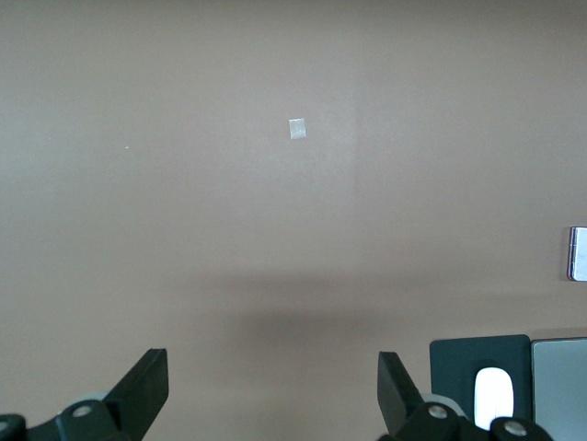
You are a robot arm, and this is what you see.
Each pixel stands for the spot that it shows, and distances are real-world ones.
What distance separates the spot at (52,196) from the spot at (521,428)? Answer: 69 centimetres
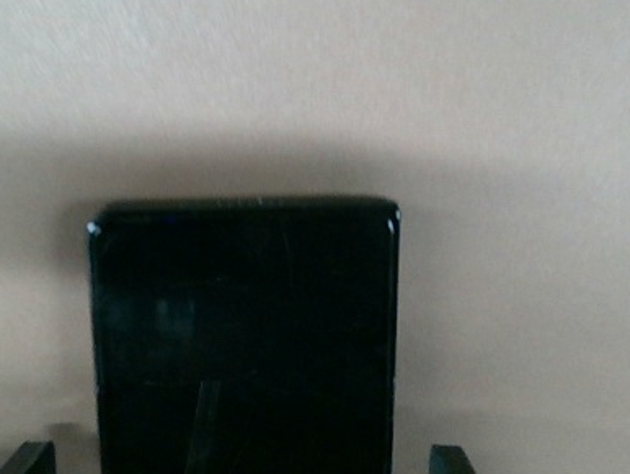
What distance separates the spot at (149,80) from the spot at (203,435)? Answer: 8 centimetres
